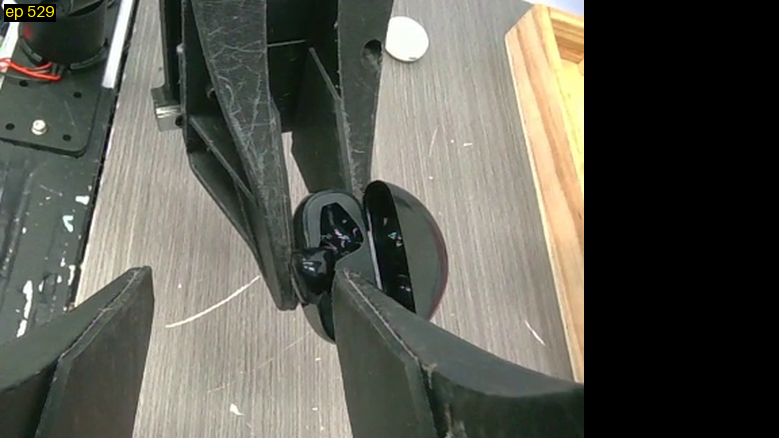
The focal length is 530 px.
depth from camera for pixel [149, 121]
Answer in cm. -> 41.9
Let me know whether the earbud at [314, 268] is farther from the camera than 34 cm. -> nope
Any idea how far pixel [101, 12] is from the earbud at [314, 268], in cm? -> 30.7
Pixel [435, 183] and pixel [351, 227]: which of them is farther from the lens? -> pixel [435, 183]
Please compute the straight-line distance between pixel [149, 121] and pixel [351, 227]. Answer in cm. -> 29.6
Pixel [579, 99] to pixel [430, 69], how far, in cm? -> 18.8
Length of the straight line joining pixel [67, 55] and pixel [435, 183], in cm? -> 33.3
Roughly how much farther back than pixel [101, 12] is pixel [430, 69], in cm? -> 18.4
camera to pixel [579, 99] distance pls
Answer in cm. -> 61.7
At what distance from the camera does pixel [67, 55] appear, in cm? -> 38.6
